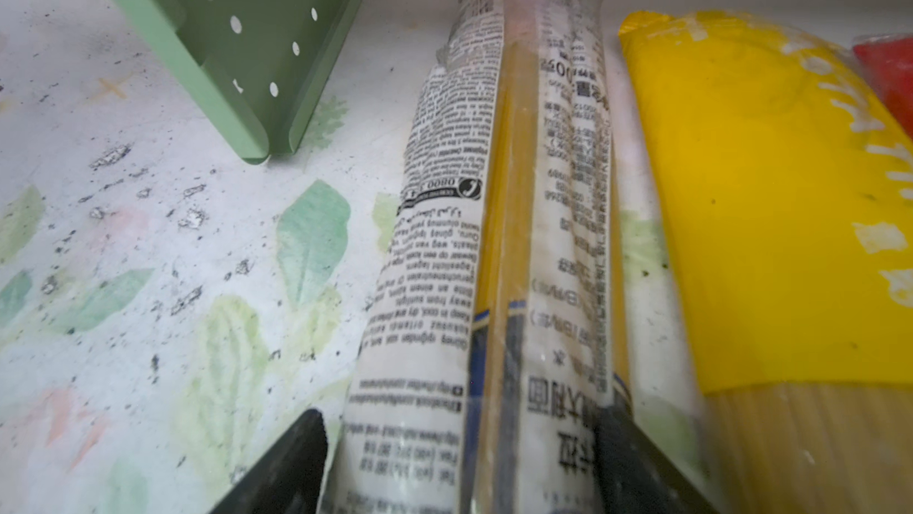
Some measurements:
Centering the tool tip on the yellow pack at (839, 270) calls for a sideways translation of 0.093 meters right.
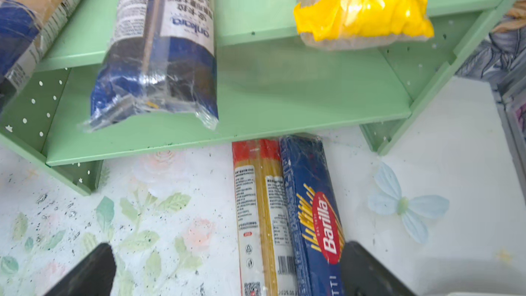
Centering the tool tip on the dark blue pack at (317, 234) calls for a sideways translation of 0.120 meters right.
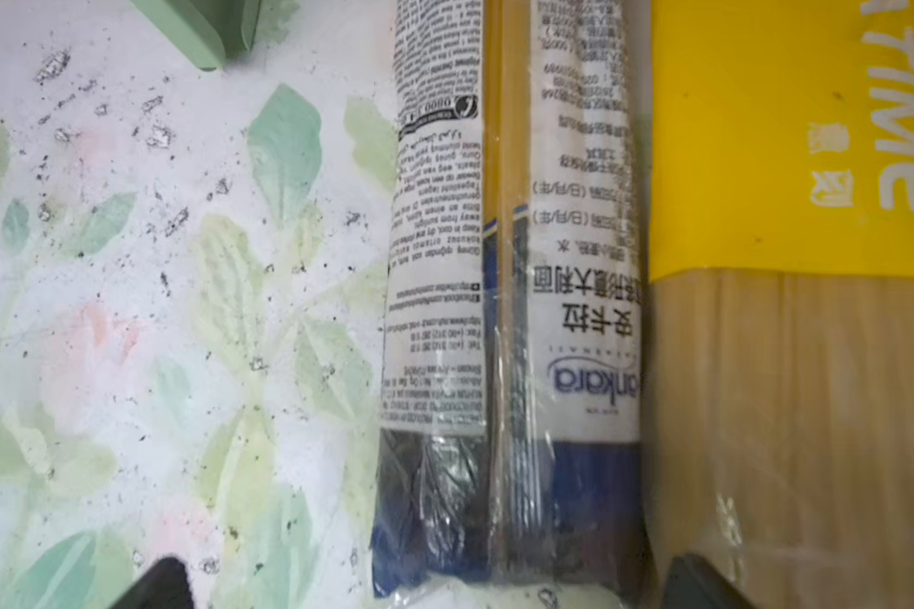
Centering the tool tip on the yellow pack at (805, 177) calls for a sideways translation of 0.098 meters right.
